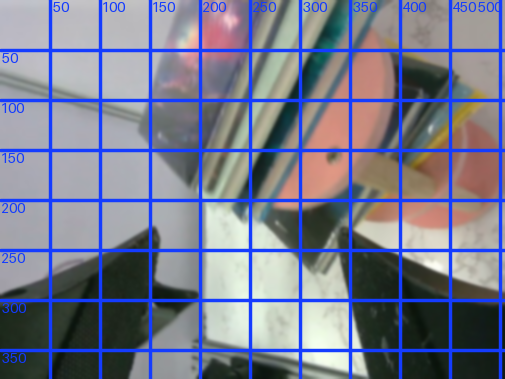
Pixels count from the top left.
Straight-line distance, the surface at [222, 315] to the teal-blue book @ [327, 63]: 0.820 m.
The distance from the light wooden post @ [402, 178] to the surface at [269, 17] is 0.180 m.
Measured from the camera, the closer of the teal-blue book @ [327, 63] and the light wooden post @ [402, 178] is the teal-blue book.
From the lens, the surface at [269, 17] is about 0.201 m away.
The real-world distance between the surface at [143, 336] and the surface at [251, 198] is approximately 0.298 m.
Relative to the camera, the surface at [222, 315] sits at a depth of 0.889 m.
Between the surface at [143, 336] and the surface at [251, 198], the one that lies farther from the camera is the surface at [143, 336].
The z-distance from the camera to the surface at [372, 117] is 0.214 m.
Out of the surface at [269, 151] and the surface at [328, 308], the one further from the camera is the surface at [328, 308].
